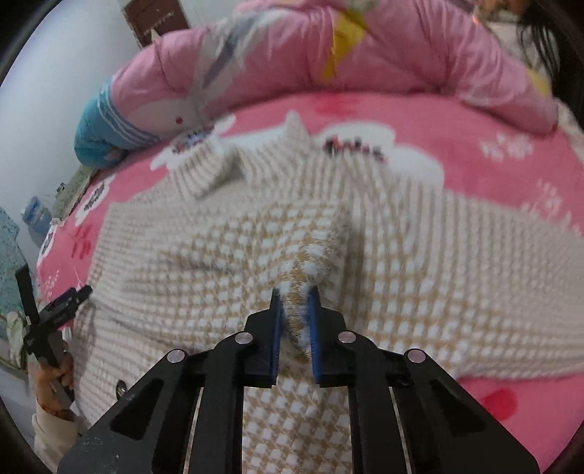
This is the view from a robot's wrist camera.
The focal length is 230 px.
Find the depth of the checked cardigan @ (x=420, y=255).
Around 17.9cm
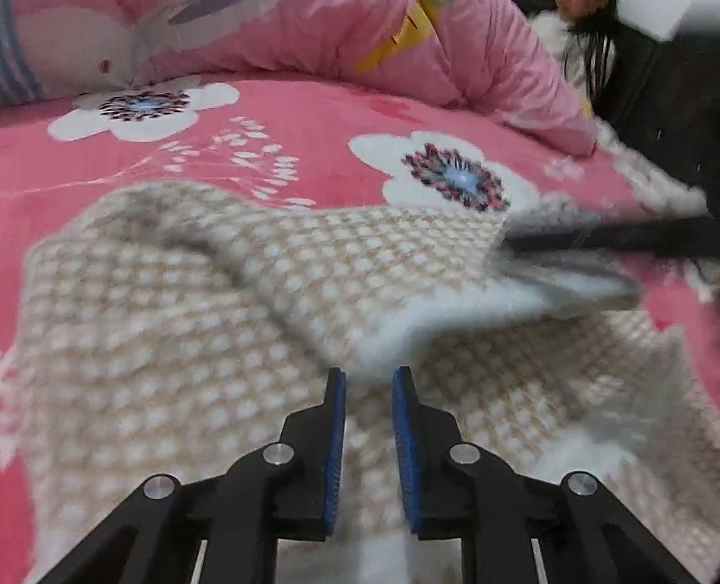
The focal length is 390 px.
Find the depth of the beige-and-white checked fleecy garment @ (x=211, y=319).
Around 15.7cm
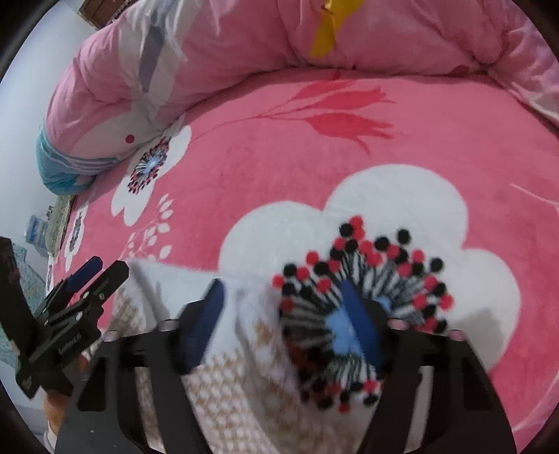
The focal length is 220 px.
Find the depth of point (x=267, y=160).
Around 19.6cm
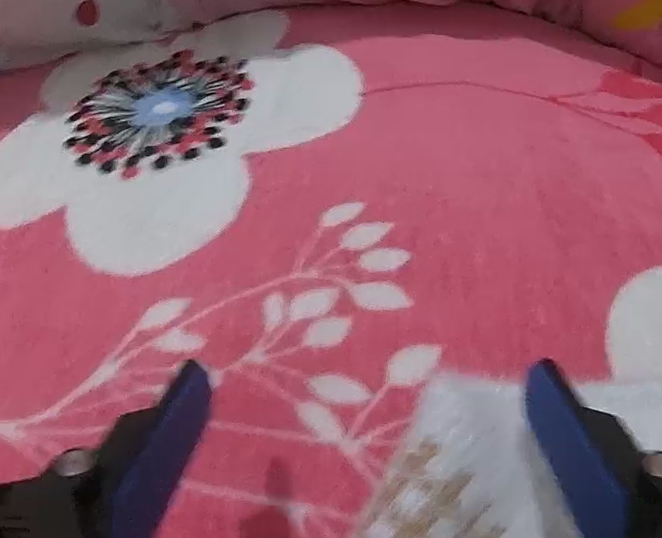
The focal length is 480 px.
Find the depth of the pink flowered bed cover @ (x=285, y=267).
Around 20.0cm
